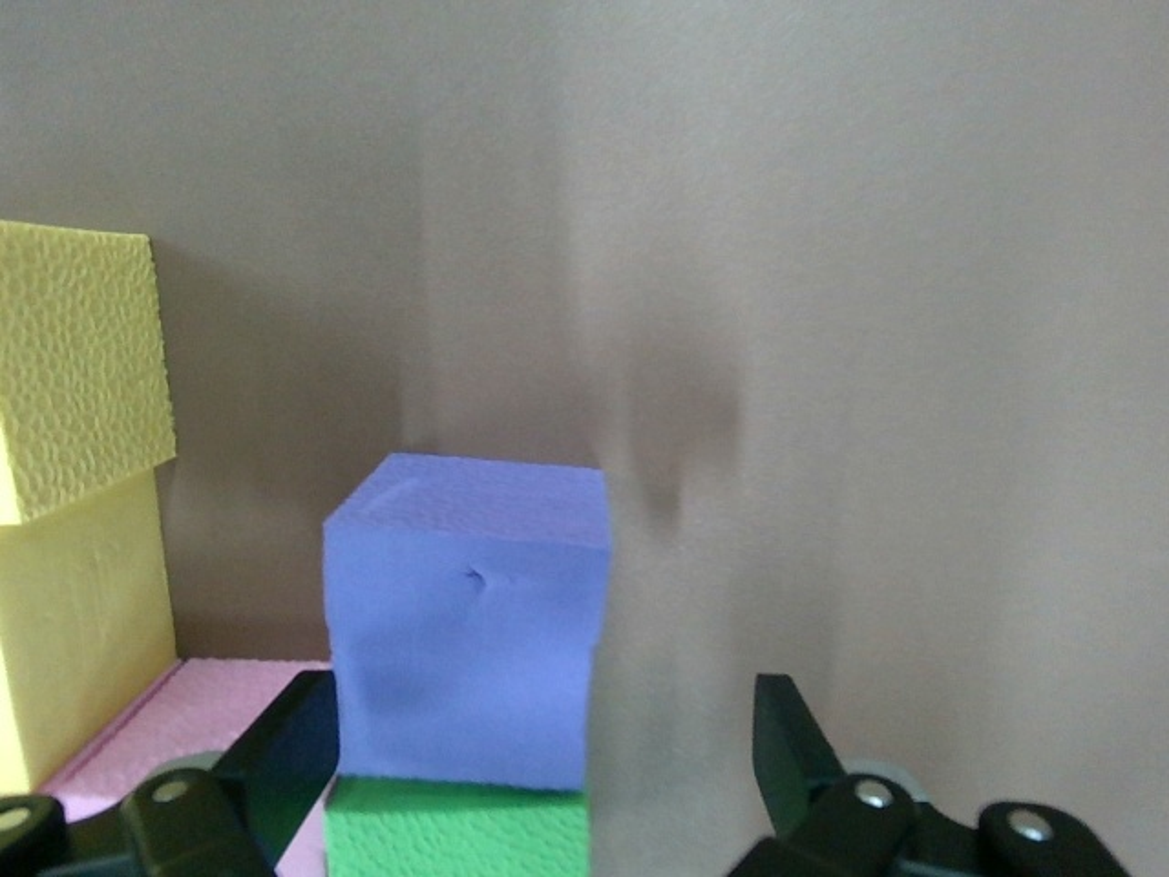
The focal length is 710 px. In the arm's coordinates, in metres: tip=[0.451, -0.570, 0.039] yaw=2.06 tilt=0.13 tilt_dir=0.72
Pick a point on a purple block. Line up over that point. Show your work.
Purple block: pixel (468, 565)
Where the gripper would land: (545, 714)
Error right in the picture ≈ -0.013 m
Error up in the picture ≈ 0.043 m
Picture right, in the arm's axes = (cos(yaw), sin(yaw)) = (cos(2.06), sin(2.06)) = (-0.470, 0.883)
Picture up, in the arm's axes = (-sin(yaw), cos(yaw)) = (-0.883, -0.470)
Move = error right · picture right + error up · picture up = -0.013 · (-0.470, 0.883) + 0.043 · (-0.883, -0.470) = (-0.032, -0.032) m
New position = tip + move = (0.451, -0.570) + (-0.032, -0.032) = (0.419, -0.602) m
Length of the move = √((-0.032)² + (-0.032)²) = 0.045 m
Lined up before moving (within 0.02 m)? 0.045 ≥ 0.02, so no
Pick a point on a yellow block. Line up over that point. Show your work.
Yellow block: pixel (86, 629)
Where the gripper would land: (545, 714)
Error right in the picture ≈ -0.114 m
Error up in the picture ≈ 0.016 m
Picture right, in the arm's axes = (cos(yaw), sin(yaw)) = (cos(2.06), sin(2.06)) = (-0.470, 0.883)
Picture up, in the arm's axes = (-sin(yaw), cos(yaw)) = (-0.883, -0.470)
Move = error right · picture right + error up · picture up = -0.114 · (-0.470, 0.883) + 0.016 · (-0.883, -0.470) = (0.039, -0.108) m
New position = tip + move = (0.451, -0.570) + (0.039, -0.108) = (0.490, -0.678) m
Length of the move = √(0.039² + (-0.108)²) = 0.115 m
Lined up before moving (within 0.02 m)? 0.115 ≥ 0.02, so no
